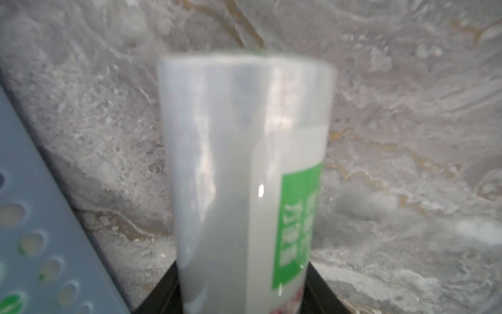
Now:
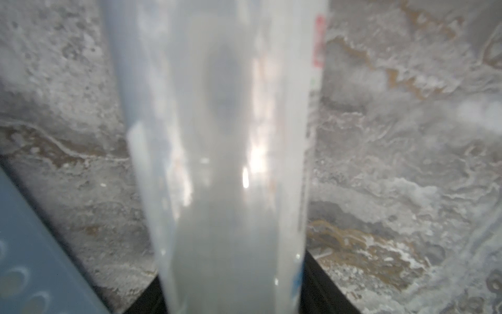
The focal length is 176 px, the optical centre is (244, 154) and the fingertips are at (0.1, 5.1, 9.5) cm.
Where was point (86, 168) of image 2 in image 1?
[151, 243]
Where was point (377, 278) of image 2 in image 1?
out of view
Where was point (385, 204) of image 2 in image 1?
[393, 288]
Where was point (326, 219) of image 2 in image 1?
[342, 295]
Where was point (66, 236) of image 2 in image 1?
[127, 288]
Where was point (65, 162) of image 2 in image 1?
[136, 238]
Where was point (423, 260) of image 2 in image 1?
out of view
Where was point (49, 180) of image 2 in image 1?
[121, 249]
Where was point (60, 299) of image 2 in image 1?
out of view
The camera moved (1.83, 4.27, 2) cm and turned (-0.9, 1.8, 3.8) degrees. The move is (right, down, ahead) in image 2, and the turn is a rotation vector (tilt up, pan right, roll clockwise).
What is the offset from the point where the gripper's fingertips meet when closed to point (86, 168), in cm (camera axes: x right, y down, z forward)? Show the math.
Same point in image 1: (151, 243)
Lens distortion: small, but non-square pixels can throw off triangulation
Depth by eye ≈ 7.7 cm
Right of the camera = (x − centre x) × depth ÷ focal length = (86 − 244) × 7.7 ÷ 176 = -6.9 cm
Down from the camera = (y − centre y) × depth ÷ focal length = (168 − 154) × 7.7 ÷ 176 = 0.6 cm
From the fingertips = (right, down, depth) − fingertips = (-6.9, 0.6, 7.7) − (0.1, 5.1, 9.5) = (-7.0, -4.5, -1.8) cm
Between the fingers? no
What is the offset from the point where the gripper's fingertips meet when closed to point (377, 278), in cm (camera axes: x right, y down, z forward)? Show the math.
Same point in image 1: out of view, so can't triangulate
Depth by eye ≈ 10.1 cm
Right of the camera ≈ 7.6 cm
Down from the camera ≈ 6.6 cm
From the fingertips = (right, down, depth) − fingertips = (7.6, 6.6, 10.1) − (0.1, 5.1, 9.5) = (7.5, 1.5, 0.6) cm
Between the fingers? no
